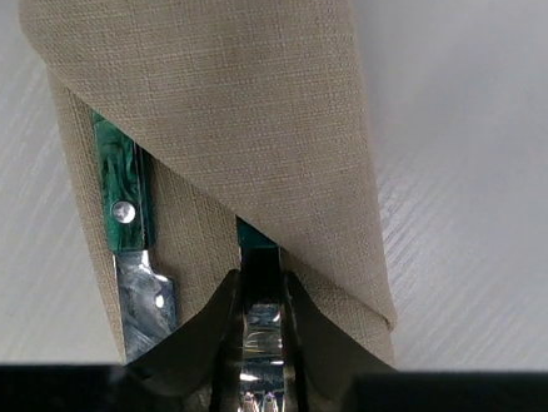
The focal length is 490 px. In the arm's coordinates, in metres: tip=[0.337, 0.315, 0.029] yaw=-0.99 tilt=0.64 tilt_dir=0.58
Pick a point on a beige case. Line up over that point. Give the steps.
Beige case: pixel (232, 88)
Going straight down, the gripper lands at: (260, 282)
Offset right in the picture ~ -0.007 m
Offset up in the picture ~ 0.057 m
Picture right, in the arm's axes = (cos(yaw), sin(yaw)) = (cos(-0.99), sin(-0.99)) = (0.549, -0.836)
Picture up, in the arm's axes = (-sin(yaw), cos(yaw)) = (0.836, 0.549)
Move = offset right * picture right + offset up * picture up = -0.007 * (0.549, -0.836) + 0.057 * (0.836, 0.549) = (0.044, 0.037) m
Target = tip + move = (0.337, 0.315) + (0.044, 0.037) = (0.381, 0.352) m
Distance to move = sqrt(0.044**2 + 0.037**2) = 0.057 m
Lined up before moving (within 0.02 m)? 0.057 >= 0.02, so no
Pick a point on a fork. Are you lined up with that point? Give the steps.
Fork: pixel (263, 377)
Going straight down, the gripper lands at: (260, 282)
Offset right in the picture ~ 0.001 m
Offset up in the picture ~ -0.026 m
Picture right, in the arm's axes = (cos(yaw), sin(yaw)) = (cos(-0.99), sin(-0.99)) = (0.549, -0.836)
Picture up, in the arm's axes = (-sin(yaw), cos(yaw)) = (0.836, 0.549)
Move = offset right * picture right + offset up * picture up = 0.001 * (0.549, -0.836) + (-0.026) * (0.836, 0.549) = (-0.021, -0.015) m
Target = tip + move = (0.337, 0.315) + (-0.021, -0.015) = (0.316, 0.300) m
Distance to move = sqrt((-0.021)**2 + (-0.015)**2) = 0.026 m
Lined up (within 0.02 m)? 0.026 >= 0.02, so no
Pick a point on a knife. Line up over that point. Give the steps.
Knife: pixel (133, 238)
Going straight down, the gripper lands at: (260, 282)
Offset right in the picture ~ -0.035 m
Offset up in the picture ~ 0.017 m
Picture right, in the arm's axes = (cos(yaw), sin(yaw)) = (cos(-0.99), sin(-0.99)) = (0.549, -0.836)
Picture up, in the arm's axes = (-sin(yaw), cos(yaw)) = (0.836, 0.549)
Move = offset right * picture right + offset up * picture up = -0.035 * (0.549, -0.836) + 0.017 * (0.836, 0.549) = (-0.005, 0.039) m
Target = tip + move = (0.337, 0.315) + (-0.005, 0.039) = (0.332, 0.354) m
Distance to move = sqrt((-0.005)**2 + 0.039**2) = 0.039 m
Lined up before moving (within 0.02 m)? 0.039 >= 0.02, so no
